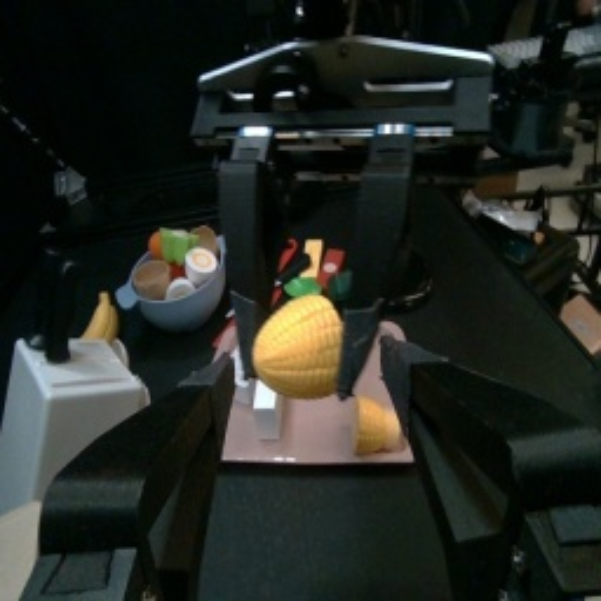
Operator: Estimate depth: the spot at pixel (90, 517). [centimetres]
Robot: about 6.9 cm
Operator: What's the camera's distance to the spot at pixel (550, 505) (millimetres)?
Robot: about 72 mm
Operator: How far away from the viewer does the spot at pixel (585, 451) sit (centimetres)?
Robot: about 7.3 cm
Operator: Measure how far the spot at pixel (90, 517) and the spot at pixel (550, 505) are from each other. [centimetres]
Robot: about 8.9 cm
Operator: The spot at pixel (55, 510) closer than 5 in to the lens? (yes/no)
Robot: yes
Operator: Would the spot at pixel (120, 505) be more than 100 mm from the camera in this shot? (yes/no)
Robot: no
